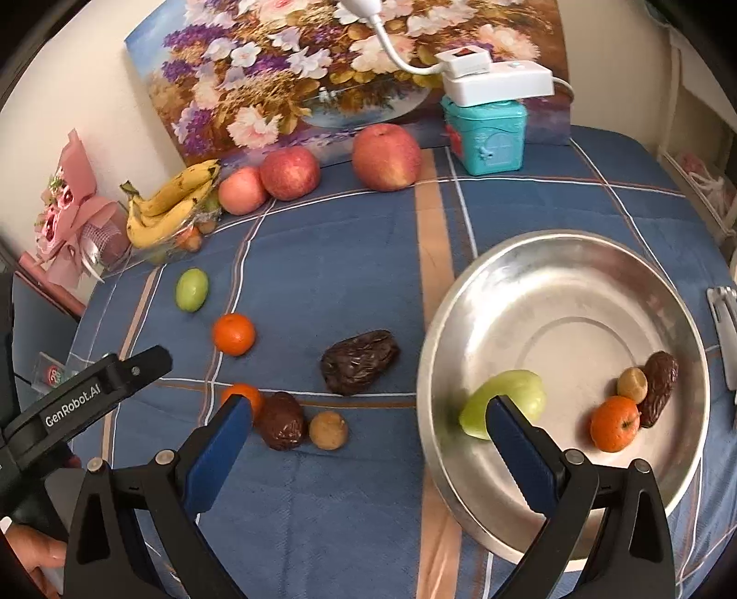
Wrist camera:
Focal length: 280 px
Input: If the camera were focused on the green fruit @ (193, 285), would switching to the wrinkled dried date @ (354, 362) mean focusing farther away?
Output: no
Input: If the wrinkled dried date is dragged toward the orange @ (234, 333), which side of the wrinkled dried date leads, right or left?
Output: left
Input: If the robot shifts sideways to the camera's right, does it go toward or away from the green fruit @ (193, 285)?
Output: away from
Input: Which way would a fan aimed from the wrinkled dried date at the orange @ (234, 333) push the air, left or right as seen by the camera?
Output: left
